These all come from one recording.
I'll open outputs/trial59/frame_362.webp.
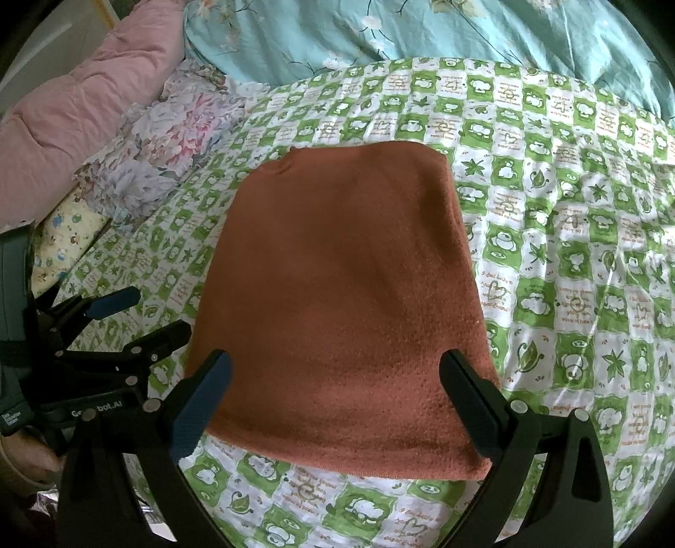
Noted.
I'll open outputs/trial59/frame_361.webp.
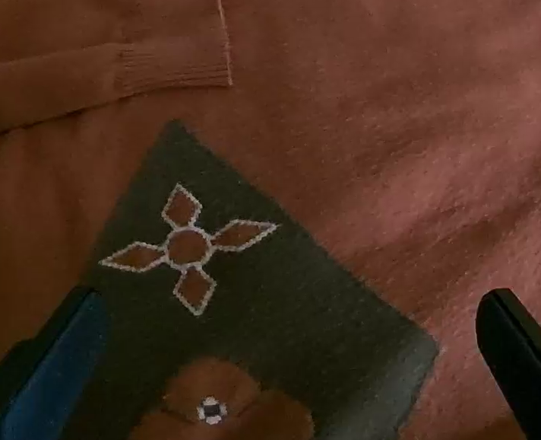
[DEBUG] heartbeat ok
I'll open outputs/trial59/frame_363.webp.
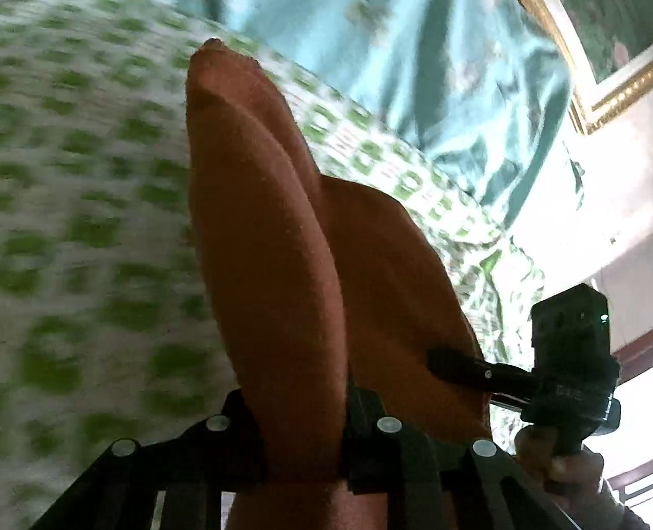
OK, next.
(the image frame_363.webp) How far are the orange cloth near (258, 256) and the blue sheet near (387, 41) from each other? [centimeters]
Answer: 34.6 cm
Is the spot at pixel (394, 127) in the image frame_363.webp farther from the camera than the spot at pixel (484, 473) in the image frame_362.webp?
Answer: Yes
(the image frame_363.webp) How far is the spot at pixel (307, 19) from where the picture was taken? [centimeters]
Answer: 27.2 cm
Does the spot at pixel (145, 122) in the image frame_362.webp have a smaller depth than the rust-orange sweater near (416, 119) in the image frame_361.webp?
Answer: No
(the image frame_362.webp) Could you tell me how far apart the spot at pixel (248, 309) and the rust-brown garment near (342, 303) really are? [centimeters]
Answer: 7.1 cm
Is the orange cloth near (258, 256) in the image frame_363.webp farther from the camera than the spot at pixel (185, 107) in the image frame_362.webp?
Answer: No
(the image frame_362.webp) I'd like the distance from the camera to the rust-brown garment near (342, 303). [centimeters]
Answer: 16.5 cm
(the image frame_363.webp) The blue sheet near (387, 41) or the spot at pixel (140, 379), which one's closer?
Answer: The spot at pixel (140, 379)
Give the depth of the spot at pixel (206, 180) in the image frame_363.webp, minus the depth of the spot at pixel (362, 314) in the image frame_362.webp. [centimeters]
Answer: -5.4 cm
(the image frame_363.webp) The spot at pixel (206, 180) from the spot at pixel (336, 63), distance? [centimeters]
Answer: 31.2 cm
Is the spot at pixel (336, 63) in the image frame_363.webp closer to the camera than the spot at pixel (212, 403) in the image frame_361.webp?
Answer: No
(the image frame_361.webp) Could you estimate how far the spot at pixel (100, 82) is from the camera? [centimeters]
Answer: 21.9 cm
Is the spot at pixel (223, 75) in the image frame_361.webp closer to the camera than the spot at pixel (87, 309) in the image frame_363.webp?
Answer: No
